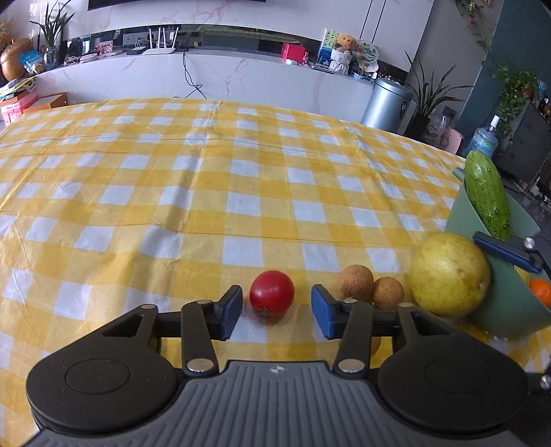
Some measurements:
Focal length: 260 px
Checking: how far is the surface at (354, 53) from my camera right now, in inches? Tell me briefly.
The surface at (354, 53) appears at a camera distance of 55.8 in.
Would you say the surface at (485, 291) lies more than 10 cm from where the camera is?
yes
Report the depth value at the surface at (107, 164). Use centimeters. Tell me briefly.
The distance from the camera to the surface at (107, 164) is 23.4 cm.
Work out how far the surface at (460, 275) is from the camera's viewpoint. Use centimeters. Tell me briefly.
Relative to the camera, the surface at (460, 275) sits at a depth of 13.5 cm.
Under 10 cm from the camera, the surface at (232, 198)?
no
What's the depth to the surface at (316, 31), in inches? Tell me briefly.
In camera coordinates, the surface at (316, 31) has a depth of 52.9 in.
